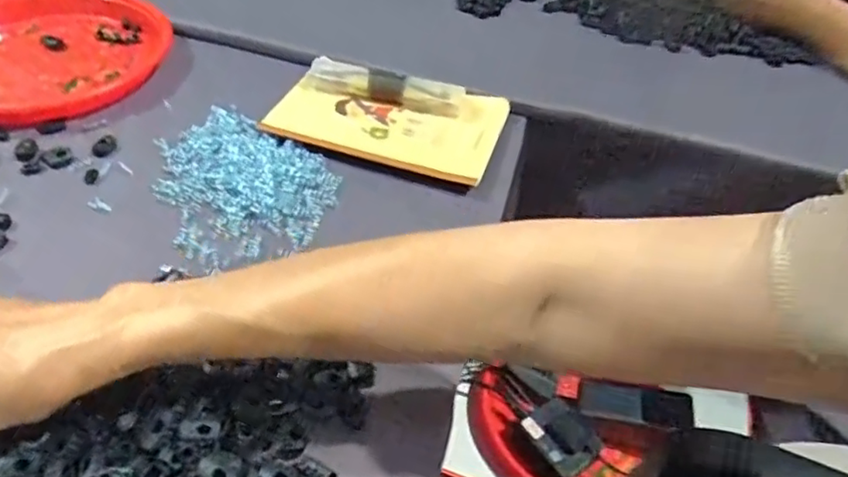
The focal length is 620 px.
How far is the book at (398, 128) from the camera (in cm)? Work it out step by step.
Edges: (286, 92), (496, 145)
Physical size: about 20.6 cm
Size in the image = sqrt((496 - 286)^2 + (145 - 92)^2) = 217 px
Depth = focal length * physical size / size in the image = 620 * 20.6 / 217 = 58.9 cm
